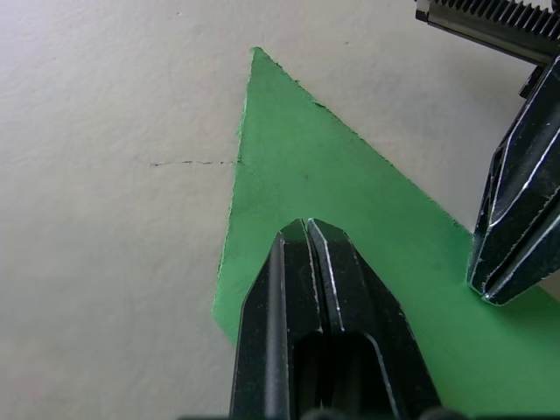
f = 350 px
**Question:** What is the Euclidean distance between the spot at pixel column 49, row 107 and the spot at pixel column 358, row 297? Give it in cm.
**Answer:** 13.4 cm

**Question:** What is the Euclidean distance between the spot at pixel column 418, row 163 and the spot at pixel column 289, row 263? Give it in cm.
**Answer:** 7.4 cm

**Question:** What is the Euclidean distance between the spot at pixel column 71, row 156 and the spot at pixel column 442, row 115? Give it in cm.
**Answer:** 13.6 cm

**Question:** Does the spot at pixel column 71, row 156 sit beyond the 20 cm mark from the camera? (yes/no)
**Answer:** no

